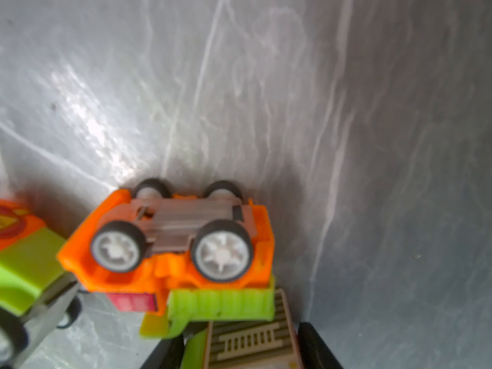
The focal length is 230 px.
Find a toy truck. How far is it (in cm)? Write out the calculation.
Pixel: (158, 249)
Endpoints: (57, 257), (272, 258)
Span in the image = √((272 - 57)² + (258 - 257)²) = 215 px
Real span ≈ 4.7 cm
Depth = focal length · real span / span in the image = 230 · 4.7 / 215 = 5.0 cm
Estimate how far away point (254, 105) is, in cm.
6.6
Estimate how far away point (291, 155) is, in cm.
7.2
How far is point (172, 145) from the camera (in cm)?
6.9
